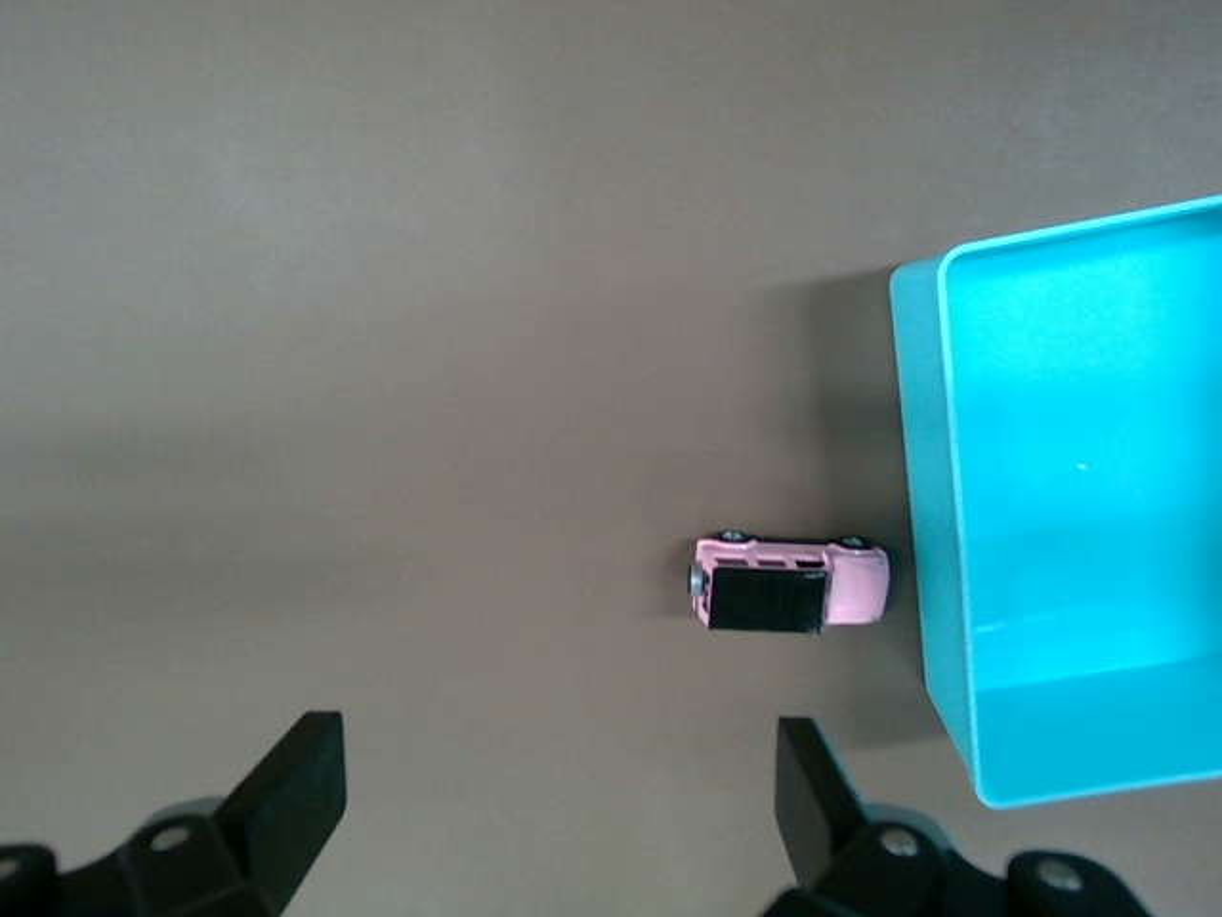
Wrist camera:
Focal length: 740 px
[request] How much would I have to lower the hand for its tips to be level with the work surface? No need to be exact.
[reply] 32 centimeters.
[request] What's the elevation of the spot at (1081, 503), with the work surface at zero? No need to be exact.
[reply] 0 centimeters.
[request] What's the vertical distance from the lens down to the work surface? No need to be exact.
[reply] 47 centimeters.
